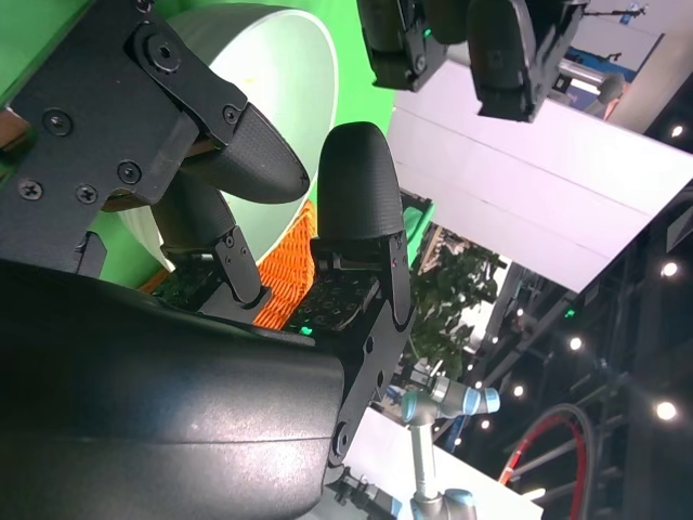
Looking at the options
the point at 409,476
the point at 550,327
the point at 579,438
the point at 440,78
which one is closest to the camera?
the point at 409,476

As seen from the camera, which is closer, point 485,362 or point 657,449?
point 657,449

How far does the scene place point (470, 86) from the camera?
2323 millimetres

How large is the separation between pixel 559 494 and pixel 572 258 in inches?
113.88

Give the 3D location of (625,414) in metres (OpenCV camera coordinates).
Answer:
(2.494, 1.419, 3.799)

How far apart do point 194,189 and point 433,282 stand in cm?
440.4

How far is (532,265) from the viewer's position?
9.353ft

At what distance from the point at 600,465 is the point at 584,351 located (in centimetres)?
135.4

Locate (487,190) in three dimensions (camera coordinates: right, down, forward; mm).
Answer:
(858, -438, 2664)

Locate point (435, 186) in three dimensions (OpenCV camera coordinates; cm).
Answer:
(56.6, -49.1, 285.8)

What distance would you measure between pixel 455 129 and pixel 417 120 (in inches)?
9.73

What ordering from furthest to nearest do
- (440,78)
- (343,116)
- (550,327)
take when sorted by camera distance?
(550,327)
(440,78)
(343,116)

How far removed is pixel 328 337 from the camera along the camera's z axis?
0.102m

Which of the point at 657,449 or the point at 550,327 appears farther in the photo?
the point at 550,327

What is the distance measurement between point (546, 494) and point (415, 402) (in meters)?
3.894

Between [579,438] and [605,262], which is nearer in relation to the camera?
[605,262]

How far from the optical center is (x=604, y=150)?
217.4cm

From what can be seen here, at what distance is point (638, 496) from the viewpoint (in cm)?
313.7

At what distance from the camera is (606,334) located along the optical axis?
14.946ft

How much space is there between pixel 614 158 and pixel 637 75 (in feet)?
11.541

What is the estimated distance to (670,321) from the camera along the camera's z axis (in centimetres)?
376.4

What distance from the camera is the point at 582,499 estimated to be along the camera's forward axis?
12.194 ft

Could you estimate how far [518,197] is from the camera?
2.589 metres
